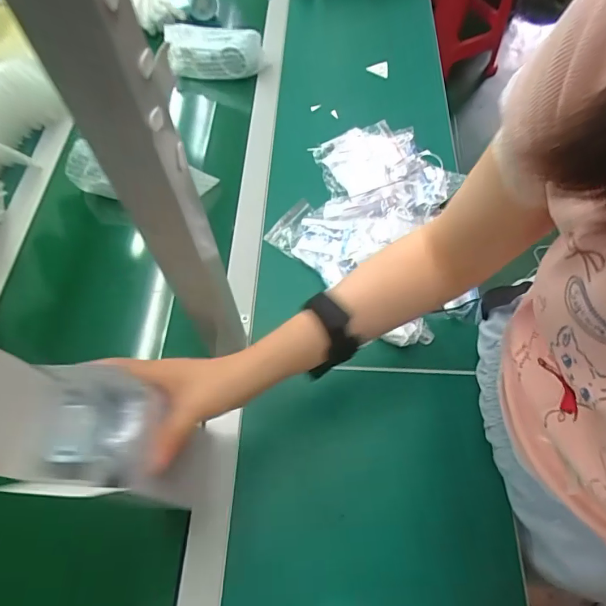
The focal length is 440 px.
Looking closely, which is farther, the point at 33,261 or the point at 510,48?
the point at 510,48

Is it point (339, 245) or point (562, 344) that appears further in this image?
point (339, 245)

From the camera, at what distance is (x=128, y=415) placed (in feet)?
1.085

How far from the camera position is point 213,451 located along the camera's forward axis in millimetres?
500

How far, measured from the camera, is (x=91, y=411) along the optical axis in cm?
32.6

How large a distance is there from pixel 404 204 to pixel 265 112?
48.2 centimetres

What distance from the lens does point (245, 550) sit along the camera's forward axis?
1.567ft

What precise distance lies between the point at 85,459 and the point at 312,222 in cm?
41.0

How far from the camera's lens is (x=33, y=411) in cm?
32.1

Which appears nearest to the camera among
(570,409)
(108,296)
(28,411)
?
(570,409)

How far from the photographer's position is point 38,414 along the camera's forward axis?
0.323m

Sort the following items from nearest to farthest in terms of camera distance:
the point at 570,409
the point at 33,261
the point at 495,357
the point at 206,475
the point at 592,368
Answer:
the point at 592,368, the point at 570,409, the point at 495,357, the point at 206,475, the point at 33,261

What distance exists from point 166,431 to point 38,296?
0.496 m

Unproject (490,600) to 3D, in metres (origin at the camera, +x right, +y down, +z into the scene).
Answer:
(0.181, 0.286, 0.429)

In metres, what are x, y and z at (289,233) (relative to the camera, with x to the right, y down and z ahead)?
(-0.019, -0.097, 0.611)

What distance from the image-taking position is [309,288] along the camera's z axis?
586mm

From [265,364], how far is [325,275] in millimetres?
245

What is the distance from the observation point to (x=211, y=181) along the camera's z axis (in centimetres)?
67.1

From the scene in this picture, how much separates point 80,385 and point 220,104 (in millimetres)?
703

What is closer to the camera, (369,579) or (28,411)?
(28,411)

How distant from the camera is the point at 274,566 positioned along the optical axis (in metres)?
0.473

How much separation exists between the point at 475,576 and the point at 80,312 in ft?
2.272

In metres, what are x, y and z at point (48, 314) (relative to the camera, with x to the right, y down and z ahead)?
(-0.406, 0.018, 0.707)
